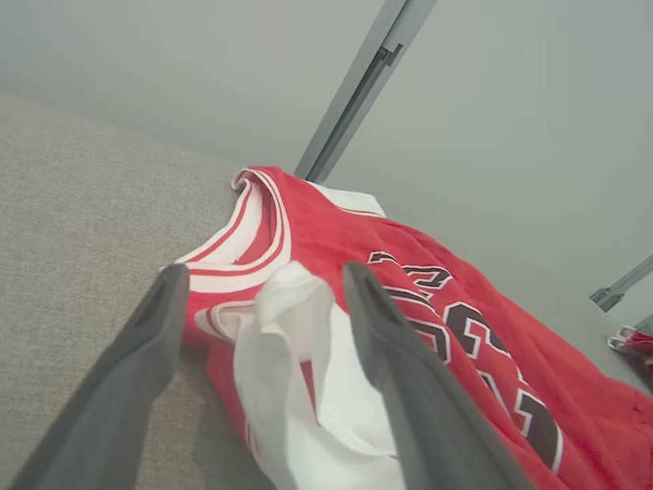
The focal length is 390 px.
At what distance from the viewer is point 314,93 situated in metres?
0.616

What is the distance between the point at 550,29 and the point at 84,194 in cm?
73.5

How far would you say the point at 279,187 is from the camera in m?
0.316

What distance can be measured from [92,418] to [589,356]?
0.486 m

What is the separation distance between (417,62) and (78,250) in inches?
23.76

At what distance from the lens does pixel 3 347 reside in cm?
13.5

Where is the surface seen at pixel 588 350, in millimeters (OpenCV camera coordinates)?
(272, 111, 434)

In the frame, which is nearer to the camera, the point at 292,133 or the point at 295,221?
the point at 295,221

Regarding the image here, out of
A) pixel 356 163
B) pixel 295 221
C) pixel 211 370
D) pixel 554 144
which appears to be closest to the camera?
pixel 211 370

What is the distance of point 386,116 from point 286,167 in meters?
0.193

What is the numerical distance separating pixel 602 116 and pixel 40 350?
95.4cm

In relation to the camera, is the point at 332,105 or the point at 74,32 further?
the point at 332,105

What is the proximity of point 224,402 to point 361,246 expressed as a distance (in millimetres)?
177

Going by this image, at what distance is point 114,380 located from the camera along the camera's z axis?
0.064 m

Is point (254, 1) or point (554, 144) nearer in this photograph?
point (254, 1)

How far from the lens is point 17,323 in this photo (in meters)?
0.144

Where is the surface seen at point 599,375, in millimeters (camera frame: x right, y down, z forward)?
(214, 103, 328)

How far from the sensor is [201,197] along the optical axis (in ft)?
0.927

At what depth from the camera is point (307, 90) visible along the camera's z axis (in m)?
0.609

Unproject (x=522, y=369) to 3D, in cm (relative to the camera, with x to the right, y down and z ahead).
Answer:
(13.8, 8.8, 29.1)

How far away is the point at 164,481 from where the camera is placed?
13.5cm

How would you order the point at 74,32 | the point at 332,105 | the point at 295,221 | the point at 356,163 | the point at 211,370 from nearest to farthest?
the point at 211,370, the point at 295,221, the point at 74,32, the point at 332,105, the point at 356,163

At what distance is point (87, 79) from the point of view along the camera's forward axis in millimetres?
503
